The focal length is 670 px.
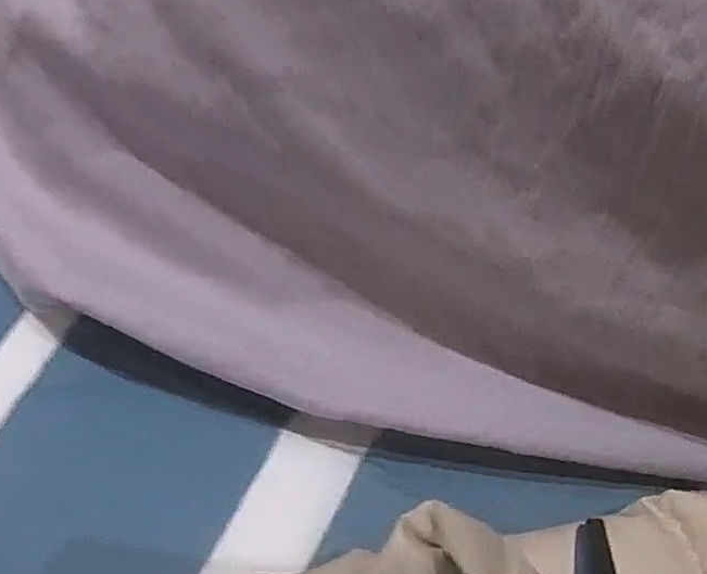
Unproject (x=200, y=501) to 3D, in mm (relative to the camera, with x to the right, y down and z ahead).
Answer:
(-51, 66, 203)

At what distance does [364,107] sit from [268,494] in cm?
12.1

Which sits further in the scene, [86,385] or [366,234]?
[86,385]

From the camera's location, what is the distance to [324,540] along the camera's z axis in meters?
0.192

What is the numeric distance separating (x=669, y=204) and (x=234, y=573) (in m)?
0.158

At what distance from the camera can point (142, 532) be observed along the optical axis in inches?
7.83

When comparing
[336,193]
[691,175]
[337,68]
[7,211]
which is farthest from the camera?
[7,211]

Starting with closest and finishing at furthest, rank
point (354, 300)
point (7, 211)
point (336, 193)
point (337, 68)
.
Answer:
point (337, 68), point (336, 193), point (354, 300), point (7, 211)

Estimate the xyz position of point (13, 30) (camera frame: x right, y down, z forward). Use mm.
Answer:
(-119, -87, 192)

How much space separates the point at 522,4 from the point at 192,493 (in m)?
0.170

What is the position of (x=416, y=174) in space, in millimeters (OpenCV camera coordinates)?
(14, -26, 153)

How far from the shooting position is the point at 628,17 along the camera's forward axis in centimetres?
10.9

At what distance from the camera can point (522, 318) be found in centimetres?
17.0

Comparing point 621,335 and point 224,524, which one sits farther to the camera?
point 224,524

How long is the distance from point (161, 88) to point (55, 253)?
0.076 meters

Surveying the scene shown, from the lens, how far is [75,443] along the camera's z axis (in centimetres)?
22.1

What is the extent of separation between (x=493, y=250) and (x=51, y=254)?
0.149 metres

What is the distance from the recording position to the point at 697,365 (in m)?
0.152

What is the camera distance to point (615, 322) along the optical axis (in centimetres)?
15.5

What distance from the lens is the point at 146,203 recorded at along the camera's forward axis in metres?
0.205

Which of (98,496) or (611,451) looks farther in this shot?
(98,496)

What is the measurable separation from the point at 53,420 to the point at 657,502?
0.207m

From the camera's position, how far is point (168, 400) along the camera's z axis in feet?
0.744
